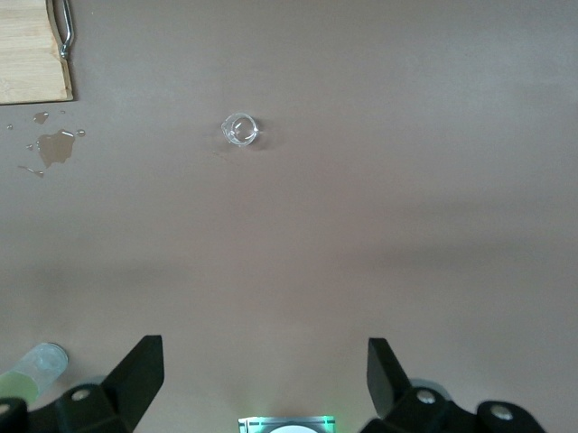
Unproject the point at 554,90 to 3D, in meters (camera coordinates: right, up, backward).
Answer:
(0.421, 0.205, -0.554)

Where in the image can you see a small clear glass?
[241, 131]

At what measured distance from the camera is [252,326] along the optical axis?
2.163 ft

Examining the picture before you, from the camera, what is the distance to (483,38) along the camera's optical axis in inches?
21.11

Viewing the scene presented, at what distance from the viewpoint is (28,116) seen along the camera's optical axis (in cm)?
56.7

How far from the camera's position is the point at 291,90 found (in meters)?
0.555

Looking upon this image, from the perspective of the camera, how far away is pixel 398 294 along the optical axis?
2.108 feet

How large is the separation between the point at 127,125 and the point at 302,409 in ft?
2.068

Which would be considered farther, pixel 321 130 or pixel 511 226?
pixel 511 226

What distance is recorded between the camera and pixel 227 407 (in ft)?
2.315

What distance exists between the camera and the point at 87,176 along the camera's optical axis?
59.1 centimetres

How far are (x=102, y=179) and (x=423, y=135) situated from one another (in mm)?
544

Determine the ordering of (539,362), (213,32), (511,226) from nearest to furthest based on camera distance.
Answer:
(213,32) < (511,226) < (539,362)

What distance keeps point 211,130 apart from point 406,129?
31.9cm

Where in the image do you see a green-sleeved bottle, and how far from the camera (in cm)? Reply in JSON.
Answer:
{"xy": [32, 370], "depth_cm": 60.9}

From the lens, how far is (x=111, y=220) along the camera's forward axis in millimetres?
610

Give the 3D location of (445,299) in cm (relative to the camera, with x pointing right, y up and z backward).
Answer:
(28.6, -15.2, -64.5)

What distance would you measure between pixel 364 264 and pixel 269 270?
171 mm

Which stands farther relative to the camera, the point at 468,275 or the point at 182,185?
the point at 468,275
